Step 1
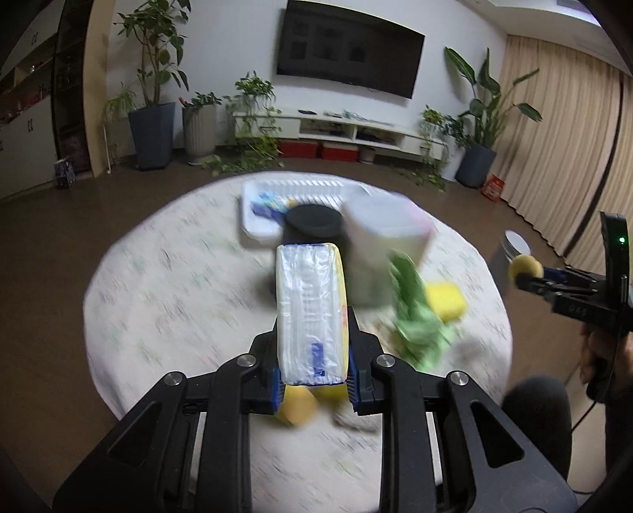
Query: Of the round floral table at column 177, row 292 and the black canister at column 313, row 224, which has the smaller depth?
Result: black canister
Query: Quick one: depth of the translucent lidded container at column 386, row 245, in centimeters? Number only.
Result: 24.7
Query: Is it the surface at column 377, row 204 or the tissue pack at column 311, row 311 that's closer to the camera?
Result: tissue pack at column 311, row 311
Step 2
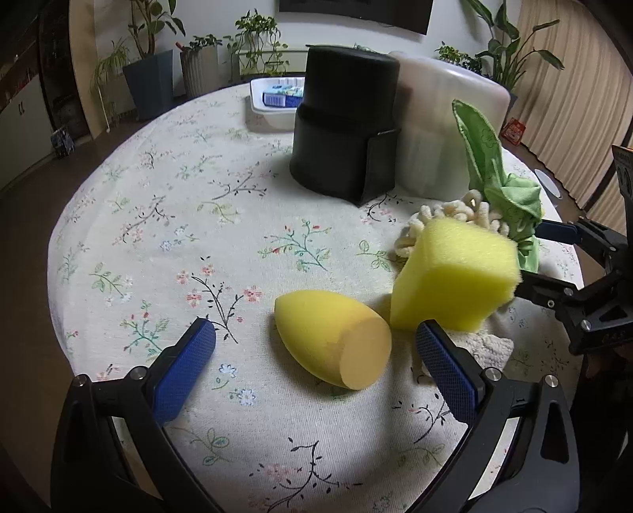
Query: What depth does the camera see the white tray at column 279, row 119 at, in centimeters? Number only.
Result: 24.0
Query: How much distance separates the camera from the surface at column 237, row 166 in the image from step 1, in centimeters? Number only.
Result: 168.8
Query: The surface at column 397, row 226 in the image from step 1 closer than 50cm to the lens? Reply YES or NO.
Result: YES
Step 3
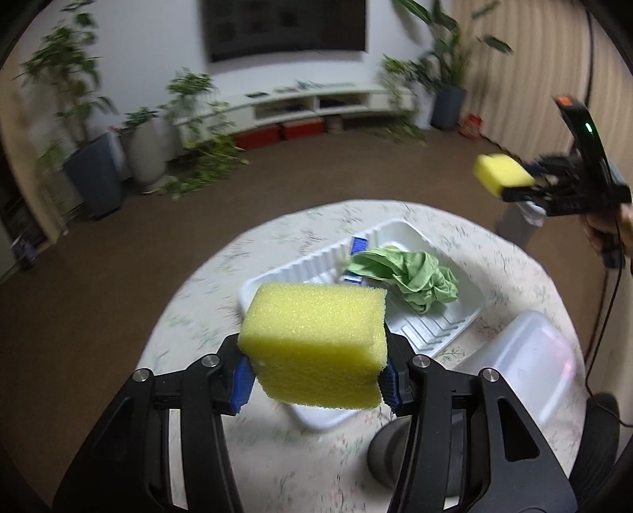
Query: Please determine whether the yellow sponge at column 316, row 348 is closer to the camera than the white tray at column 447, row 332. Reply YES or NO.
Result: YES
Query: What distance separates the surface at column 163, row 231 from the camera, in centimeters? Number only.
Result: 112.6
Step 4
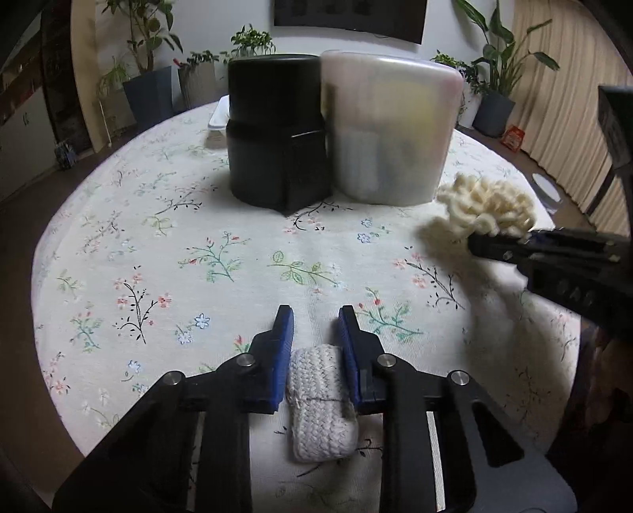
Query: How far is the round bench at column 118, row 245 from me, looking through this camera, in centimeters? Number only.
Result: 15.4
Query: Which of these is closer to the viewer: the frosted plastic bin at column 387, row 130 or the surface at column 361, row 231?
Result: frosted plastic bin at column 387, row 130
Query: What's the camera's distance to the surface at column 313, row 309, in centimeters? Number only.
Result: 13.3
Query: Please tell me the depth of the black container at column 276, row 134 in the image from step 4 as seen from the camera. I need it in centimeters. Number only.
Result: 14.7
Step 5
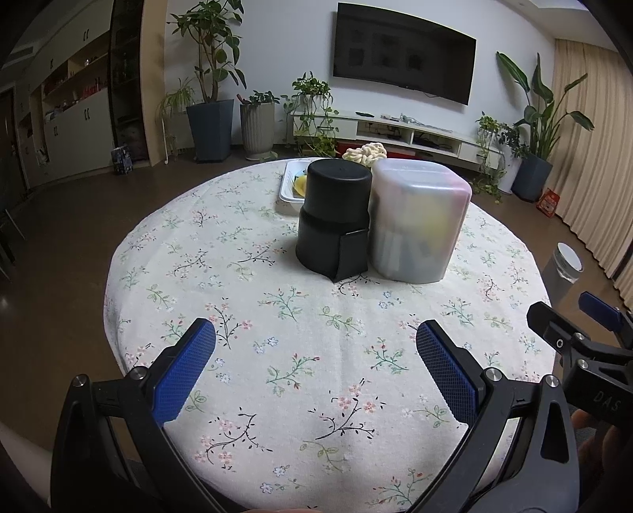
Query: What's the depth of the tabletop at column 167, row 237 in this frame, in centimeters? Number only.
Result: 31.1
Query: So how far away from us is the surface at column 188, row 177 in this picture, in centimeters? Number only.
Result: 166.6
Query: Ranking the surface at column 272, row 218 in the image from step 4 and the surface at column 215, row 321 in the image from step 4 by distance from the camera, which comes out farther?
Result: surface at column 272, row 218 in the image from step 4
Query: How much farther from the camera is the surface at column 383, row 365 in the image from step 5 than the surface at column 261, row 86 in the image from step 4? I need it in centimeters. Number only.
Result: 6.7
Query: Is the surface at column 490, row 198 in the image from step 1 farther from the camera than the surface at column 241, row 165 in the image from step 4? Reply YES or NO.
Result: YES
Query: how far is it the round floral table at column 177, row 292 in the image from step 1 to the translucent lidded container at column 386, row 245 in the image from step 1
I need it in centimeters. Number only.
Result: 26.2
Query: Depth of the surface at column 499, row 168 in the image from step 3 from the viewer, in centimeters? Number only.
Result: 21.3
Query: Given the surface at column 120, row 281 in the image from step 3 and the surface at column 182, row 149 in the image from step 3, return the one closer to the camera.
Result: surface at column 120, row 281 in the image from step 3
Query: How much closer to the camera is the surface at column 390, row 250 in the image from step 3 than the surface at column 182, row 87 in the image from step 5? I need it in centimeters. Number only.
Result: 132.8
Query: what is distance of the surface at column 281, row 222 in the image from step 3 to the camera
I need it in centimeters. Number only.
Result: 41.0
